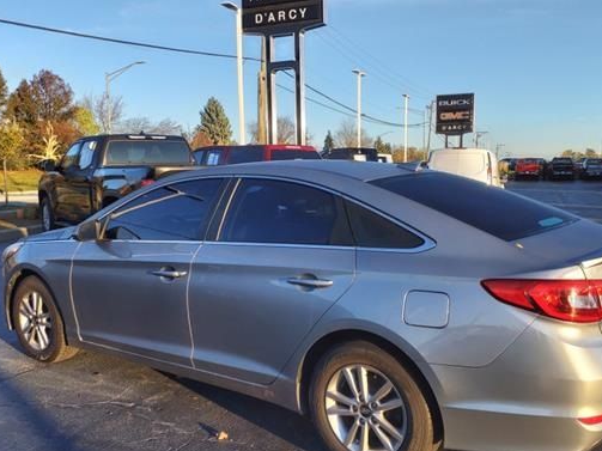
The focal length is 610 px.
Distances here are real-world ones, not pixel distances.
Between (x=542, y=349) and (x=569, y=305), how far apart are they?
23 cm

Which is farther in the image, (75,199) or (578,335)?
(75,199)

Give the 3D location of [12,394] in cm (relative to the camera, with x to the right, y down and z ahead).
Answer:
(-215, 126, 458)

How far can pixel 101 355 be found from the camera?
5386mm

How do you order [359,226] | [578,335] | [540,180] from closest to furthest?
[578,335] < [359,226] < [540,180]

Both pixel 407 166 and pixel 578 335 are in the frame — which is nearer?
pixel 578 335

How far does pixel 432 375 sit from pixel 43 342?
11.7 feet

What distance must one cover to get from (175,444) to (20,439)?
100 centimetres

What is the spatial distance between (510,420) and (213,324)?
1804mm

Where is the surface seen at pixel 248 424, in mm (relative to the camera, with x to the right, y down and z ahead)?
(-340, 1283, 3927)

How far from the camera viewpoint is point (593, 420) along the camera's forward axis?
266 cm

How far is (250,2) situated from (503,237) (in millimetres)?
18564

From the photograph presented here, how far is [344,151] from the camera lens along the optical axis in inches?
937

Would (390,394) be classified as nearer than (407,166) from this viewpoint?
Yes

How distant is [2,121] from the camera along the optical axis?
159 feet

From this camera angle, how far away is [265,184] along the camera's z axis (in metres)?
3.81

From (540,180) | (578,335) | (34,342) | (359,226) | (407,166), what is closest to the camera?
(578,335)

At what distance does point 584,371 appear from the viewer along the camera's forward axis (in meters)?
2.62

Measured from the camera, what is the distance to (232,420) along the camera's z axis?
13.1ft

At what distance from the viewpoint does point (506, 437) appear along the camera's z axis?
110 inches

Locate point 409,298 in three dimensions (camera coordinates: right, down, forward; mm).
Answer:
(525, 352, 2938)

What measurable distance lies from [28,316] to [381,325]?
3.57 m

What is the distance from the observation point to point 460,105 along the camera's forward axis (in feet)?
167
